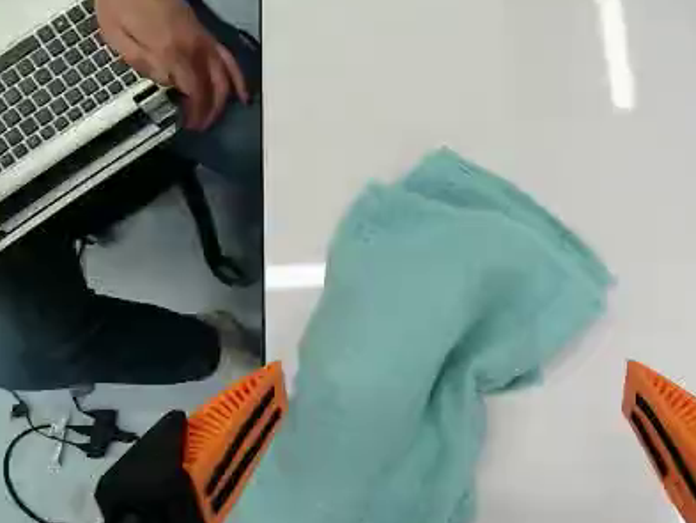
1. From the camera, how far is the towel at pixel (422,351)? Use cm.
About 21 centimeters
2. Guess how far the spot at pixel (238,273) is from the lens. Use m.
About 1.11 meters
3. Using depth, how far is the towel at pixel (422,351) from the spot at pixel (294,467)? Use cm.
About 9 centimeters
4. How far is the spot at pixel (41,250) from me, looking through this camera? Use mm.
About 575 millimeters
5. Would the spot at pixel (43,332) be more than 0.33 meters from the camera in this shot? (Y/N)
Y
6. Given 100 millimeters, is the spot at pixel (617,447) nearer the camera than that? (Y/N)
N
